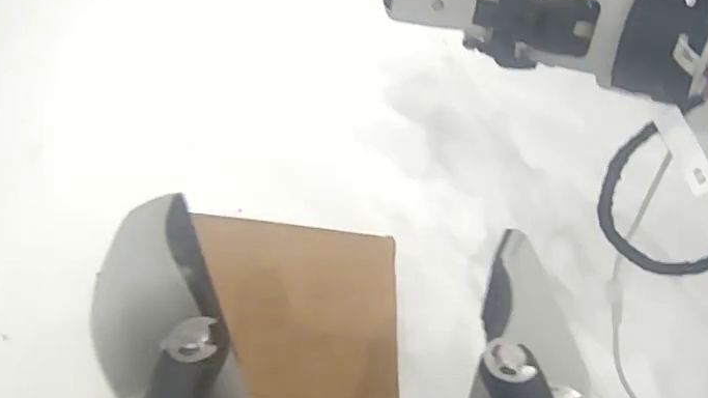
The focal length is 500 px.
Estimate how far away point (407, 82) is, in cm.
36.9
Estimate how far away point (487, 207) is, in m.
0.329
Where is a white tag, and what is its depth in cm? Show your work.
Pixel: (673, 129)
Edges: (664, 112), (706, 193)
Span in pixels = sqrt((706 - 664)^2 + (193 - 112)^2) = 91 px
Physical span ≈ 3.7 cm
Distance = focal length * physical span / span in pixels = 500 * 3.7 / 91 = 20.3 cm
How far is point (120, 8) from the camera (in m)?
0.321
